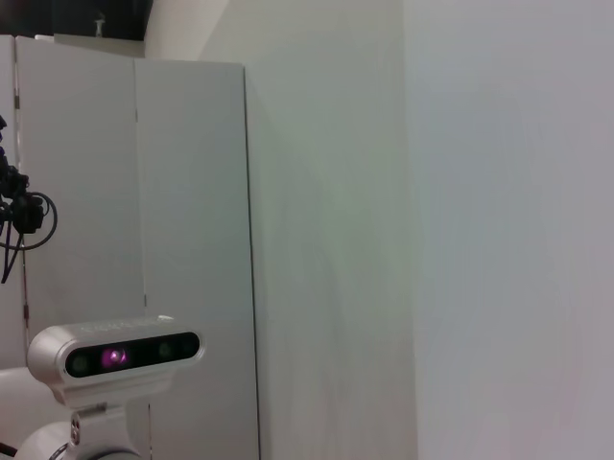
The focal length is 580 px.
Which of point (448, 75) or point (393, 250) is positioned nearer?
point (448, 75)

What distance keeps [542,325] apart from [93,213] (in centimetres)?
105.8

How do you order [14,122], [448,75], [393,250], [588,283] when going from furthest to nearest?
[14,122]
[393,250]
[448,75]
[588,283]

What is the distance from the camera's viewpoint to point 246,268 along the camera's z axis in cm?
143.6

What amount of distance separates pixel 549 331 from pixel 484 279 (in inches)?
4.00

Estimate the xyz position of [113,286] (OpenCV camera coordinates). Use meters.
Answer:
(-0.454, 0.123, 1.325)

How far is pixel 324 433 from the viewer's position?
44.62 inches

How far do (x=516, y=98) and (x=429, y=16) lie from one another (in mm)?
197

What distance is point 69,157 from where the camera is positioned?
1.306 metres

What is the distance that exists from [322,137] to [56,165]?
2.050 feet

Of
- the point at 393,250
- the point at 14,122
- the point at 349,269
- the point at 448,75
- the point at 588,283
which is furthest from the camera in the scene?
the point at 14,122

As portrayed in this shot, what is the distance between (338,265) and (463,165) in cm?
44.0

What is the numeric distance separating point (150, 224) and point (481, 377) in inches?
36.84

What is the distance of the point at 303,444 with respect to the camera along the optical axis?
1231 mm

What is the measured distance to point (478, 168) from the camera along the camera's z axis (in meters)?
0.619

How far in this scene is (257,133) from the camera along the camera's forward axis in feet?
4.614

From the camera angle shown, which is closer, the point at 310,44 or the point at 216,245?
the point at 310,44

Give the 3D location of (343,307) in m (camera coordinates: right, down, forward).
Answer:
(0.054, 0.134, 1.032)

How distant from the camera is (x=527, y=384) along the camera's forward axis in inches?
22.07

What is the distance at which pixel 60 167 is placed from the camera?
129.7 centimetres

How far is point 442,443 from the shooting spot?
0.711m

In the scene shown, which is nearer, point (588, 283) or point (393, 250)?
point (588, 283)

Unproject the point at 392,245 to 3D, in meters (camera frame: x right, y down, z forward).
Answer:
(0.118, 0.021, 0.869)
